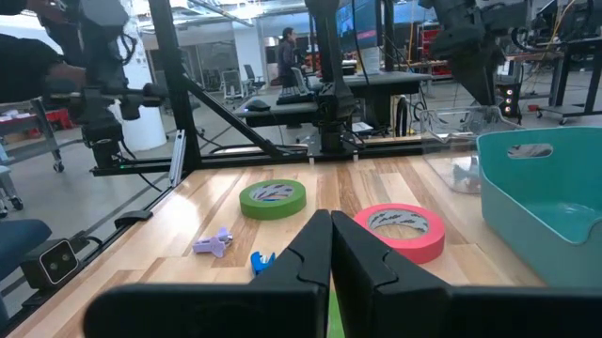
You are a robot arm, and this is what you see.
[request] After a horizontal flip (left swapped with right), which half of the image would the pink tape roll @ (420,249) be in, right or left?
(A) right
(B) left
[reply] (B) left
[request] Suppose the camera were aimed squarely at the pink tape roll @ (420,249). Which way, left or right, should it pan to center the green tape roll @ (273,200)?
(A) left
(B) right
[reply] (A) left
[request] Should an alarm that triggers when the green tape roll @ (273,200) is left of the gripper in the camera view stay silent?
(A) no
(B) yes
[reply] (A) no
